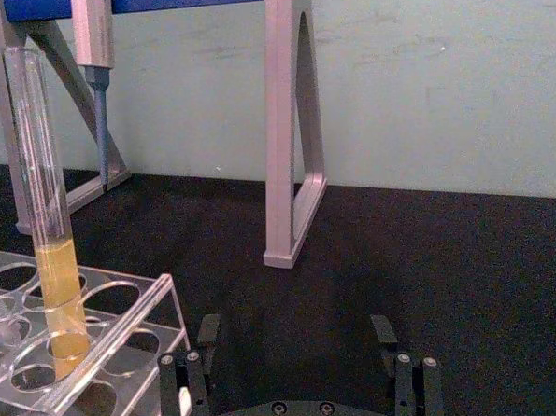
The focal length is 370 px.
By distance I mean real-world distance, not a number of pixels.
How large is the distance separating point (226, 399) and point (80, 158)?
47.9 centimetres

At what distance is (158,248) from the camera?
350 millimetres

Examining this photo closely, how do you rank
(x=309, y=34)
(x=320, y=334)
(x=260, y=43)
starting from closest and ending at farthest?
(x=320, y=334)
(x=309, y=34)
(x=260, y=43)

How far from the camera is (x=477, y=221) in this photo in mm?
355

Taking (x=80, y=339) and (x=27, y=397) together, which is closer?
(x=27, y=397)

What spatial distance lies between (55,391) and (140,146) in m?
0.424

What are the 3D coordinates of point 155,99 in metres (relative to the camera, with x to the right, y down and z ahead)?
(-0.157, -0.140, 0.473)

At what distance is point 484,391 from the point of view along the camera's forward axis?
201mm

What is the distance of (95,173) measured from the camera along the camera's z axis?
0.539 meters

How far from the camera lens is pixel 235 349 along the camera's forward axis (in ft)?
0.784

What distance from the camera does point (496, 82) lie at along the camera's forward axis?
359 millimetres

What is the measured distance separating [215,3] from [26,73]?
0.527 feet

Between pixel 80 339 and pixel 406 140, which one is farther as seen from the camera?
pixel 406 140

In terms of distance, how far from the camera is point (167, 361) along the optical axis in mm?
136

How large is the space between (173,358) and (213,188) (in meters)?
0.338

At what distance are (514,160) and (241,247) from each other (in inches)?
11.80

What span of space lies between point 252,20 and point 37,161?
30.0cm

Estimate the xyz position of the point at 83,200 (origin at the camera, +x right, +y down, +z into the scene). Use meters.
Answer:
(-0.235, -0.010, 0.442)

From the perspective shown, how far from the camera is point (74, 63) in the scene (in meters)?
0.413

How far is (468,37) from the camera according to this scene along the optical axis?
0.349 meters

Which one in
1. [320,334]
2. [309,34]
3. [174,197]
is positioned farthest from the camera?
[174,197]

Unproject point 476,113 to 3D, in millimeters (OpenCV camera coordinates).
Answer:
(204, -98, 376)

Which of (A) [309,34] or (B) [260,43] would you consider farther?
(B) [260,43]
